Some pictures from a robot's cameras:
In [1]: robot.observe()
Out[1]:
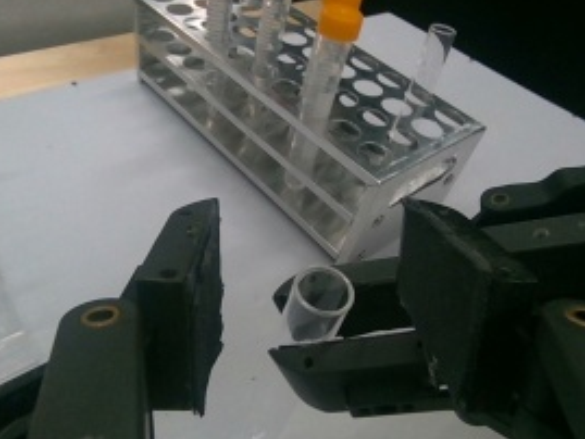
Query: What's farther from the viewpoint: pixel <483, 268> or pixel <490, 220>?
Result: Pixel <490, 220>
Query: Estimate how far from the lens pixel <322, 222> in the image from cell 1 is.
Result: 0.288m
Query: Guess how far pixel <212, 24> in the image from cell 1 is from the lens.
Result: 0.303m
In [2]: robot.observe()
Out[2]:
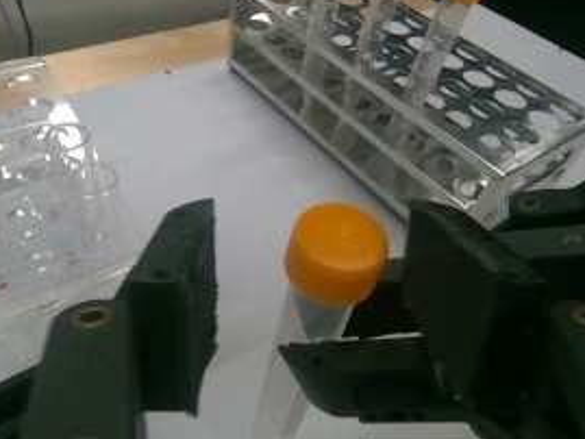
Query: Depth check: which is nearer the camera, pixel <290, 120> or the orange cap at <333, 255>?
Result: The orange cap at <333, 255>
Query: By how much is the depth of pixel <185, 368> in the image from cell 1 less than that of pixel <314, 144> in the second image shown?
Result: 0.271m
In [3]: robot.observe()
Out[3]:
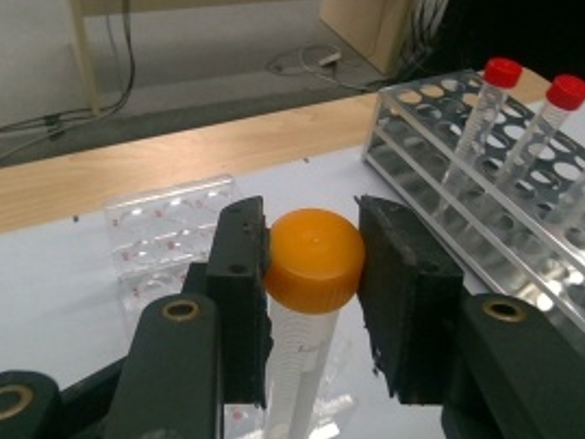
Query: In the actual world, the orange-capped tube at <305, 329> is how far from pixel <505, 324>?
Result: 0.046m
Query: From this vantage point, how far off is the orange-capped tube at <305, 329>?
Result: 0.105m
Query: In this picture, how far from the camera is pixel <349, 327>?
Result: 0.310m
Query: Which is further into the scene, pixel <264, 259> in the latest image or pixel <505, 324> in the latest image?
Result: Pixel <264, 259> in the latest image
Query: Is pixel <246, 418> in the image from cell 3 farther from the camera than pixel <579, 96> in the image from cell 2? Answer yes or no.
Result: No
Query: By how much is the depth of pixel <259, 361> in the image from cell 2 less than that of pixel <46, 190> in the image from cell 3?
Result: 0.162m
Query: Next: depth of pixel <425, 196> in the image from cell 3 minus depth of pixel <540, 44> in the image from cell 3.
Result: -0.876m
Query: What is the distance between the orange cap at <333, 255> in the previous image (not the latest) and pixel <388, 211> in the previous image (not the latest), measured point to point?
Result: 0.221m
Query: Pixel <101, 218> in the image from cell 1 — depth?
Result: 0.280m
